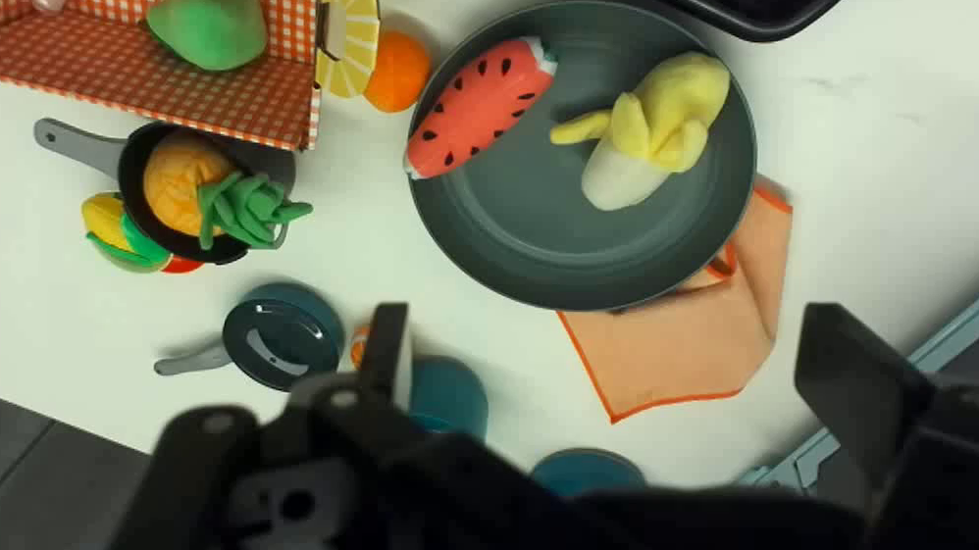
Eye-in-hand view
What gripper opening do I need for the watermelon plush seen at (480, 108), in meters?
0.052 meters
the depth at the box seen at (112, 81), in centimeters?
49.8 centimeters
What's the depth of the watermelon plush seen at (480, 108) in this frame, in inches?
19.6 inches
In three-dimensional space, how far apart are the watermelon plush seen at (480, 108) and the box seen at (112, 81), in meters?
0.255 meters
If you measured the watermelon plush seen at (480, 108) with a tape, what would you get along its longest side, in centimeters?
12.5 centimeters
